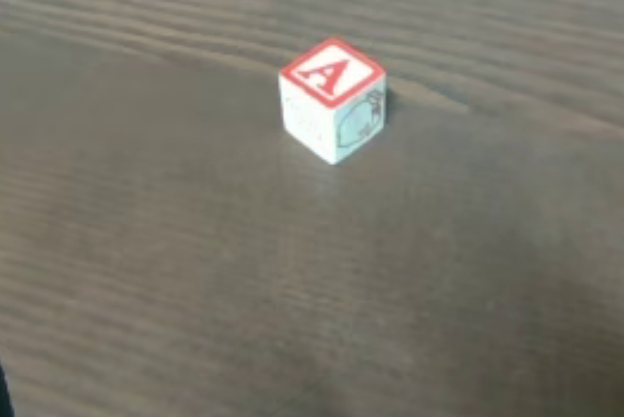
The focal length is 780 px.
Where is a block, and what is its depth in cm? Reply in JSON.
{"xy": [332, 101], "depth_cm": 28.1}
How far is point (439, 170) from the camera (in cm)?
29.6
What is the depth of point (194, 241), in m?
0.274
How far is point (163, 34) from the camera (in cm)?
35.7
